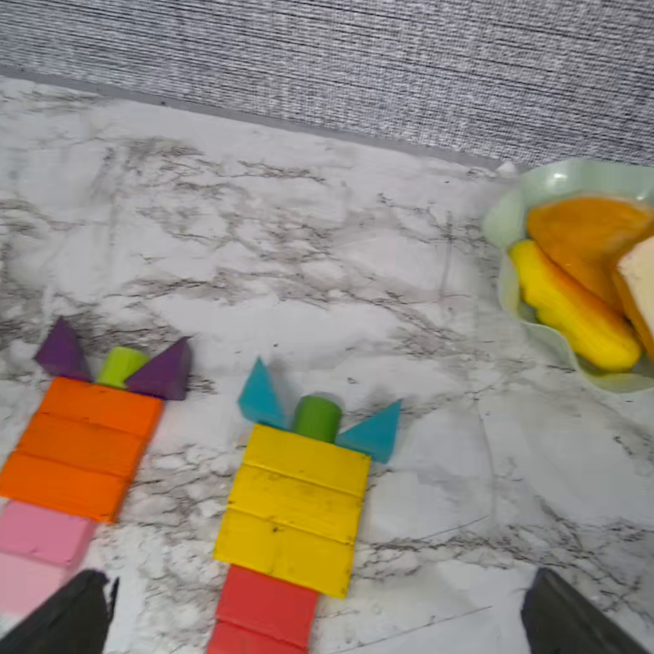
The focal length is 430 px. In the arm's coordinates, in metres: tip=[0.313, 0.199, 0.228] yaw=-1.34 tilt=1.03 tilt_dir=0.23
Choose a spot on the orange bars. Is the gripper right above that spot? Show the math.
Orange bars: pixel (84, 447)
Spot straight below the gripper: (319, 636)
Error right in the picture ≈ -0.176 m
Error up in the picture ≈ 0.110 m
Picture right, in the arm's axes = (cos(yaw), sin(yaw)) = (cos(-1.34), sin(-1.34)) = (0.229, -0.973)
Picture up, in the arm's axes = (-sin(yaw), cos(yaw)) = (0.973, 0.229)
Move = error right × picture right + error up × picture up = -0.176 × (0.229, -0.973) + 0.110 × (0.973, 0.229) = (0.067, 0.196) m
Goal = tip + move = (0.313, 0.199) + (0.067, 0.196) = (0.380, 0.395) m
Length of the move = √(0.067² + 0.196²) = 0.207 m
Lined up (within 0.02 m)? 0.207 ≥ 0.02, so no
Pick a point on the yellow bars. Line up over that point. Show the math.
Yellow bars: pixel (296, 507)
Spot straight below the gripper: (319, 636)
Error right in the picture ≈ -0.016 m
Error up in the picture ≈ 0.071 m
Picture right, in the arm's axes = (cos(yaw), sin(yaw)) = (cos(-1.34), sin(-1.34)) = (0.229, -0.973)
Picture up, in the arm's axes = (-sin(yaw), cos(yaw)) = (0.973, 0.229)
Move = error right × picture right + error up × picture up = -0.016 × (0.229, -0.973) + 0.071 × (0.973, 0.229) = (0.065, 0.032) m
Goal = tip + move = (0.313, 0.199) + (0.065, 0.032) = (0.378, 0.231) m
Length of the move = √(0.065² + 0.032²) = 0.072 m
Lined up already (within 0.02 m)? 0.072 ≥ 0.02, so no
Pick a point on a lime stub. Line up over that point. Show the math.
Lime stub: pixel (118, 367)
Spot straight below the gripper: (319, 636)
Error right in the picture ≈ -0.165 m
Error up in the picture ≈ 0.172 m
Picture right, in the arm's axes = (cos(yaw), sin(yaw)) = (cos(-1.34), sin(-1.34)) = (0.229, -0.973)
Picture up, in the arm's axes = (-sin(yaw), cos(yaw)) = (0.973, 0.229)
Move = error right × picture right + error up × picture up = -0.165 × (0.229, -0.973) + 0.172 × (0.973, 0.229) = (0.130, 0.200) m
Goal = tip + move = (0.313, 0.199) + (0.130, 0.200) = (0.443, 0.399) m
Length of the move = √(0.130² + 0.200²) = 0.239 m
Lined up already (within 0.02 m)? 0.239 ≥ 0.02, so no
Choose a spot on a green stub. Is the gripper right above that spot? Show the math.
Green stub: pixel (316, 415)
Spot straight below the gripper: (319, 636)
Error right in the picture ≈ -0.004 m
Error up in the picture ≈ 0.136 m
Picture right, in the arm's axes = (cos(yaw), sin(yaw)) = (cos(-1.34), sin(-1.34)) = (0.229, -0.973)
Picture up, in the arm's axes = (-sin(yaw), cos(yaw)) = (0.973, 0.229)
Move = error right × picture right + error up × picture up = -0.004 × (0.229, -0.973) + 0.136 × (0.973, 0.229) = (0.131, 0.035) m
Goal = tip + move = (0.313, 0.199) + (0.131, 0.035) = (0.444, 0.234) m
Length of the move = √(0.131² + 0.035²) = 0.136 m
Lined up (within 0.02 m)? 0.136 ≥ 0.02, so no
